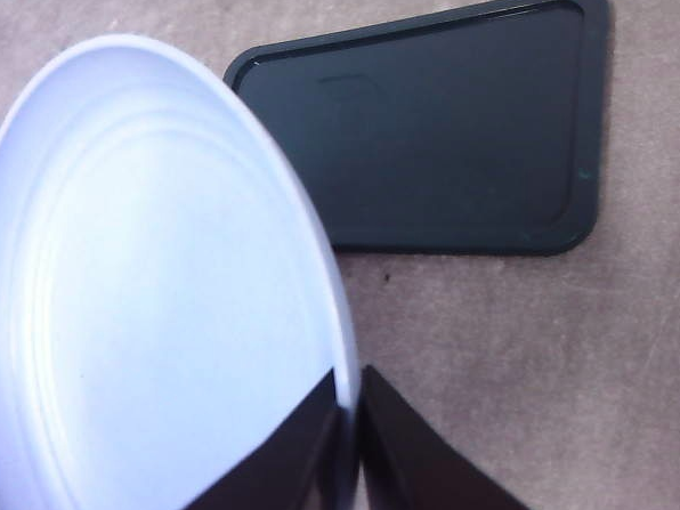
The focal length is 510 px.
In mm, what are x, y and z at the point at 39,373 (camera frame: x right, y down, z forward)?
(-120, 48, 210)

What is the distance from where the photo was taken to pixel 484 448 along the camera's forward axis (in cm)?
23.0

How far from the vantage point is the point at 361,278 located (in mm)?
291

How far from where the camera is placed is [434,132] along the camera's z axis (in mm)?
301

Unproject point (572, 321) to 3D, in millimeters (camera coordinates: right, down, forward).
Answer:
(106, 30, 233)

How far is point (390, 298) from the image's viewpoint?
0.913 feet

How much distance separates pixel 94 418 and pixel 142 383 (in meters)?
0.032

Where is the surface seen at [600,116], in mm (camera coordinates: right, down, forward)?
(130, -69, 257)

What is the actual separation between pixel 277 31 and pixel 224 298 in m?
0.317

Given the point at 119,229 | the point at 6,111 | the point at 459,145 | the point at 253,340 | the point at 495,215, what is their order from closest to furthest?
the point at 253,340 < the point at 119,229 < the point at 495,215 < the point at 459,145 < the point at 6,111

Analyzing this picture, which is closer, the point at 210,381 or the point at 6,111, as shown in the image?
the point at 210,381

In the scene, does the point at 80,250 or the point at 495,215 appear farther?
the point at 495,215

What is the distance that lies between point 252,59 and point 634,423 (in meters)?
0.344

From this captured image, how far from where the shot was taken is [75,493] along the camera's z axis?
19.6 cm

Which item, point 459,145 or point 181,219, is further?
point 459,145

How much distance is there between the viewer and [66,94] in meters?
0.171

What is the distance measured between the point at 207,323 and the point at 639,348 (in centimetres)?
17.9

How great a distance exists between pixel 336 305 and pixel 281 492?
0.039 m

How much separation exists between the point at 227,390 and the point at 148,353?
4.1cm

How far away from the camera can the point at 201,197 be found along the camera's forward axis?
15.8 cm

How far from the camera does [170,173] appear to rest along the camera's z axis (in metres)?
0.166

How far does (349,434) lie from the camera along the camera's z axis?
102 millimetres

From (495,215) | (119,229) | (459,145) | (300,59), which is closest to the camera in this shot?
(119,229)
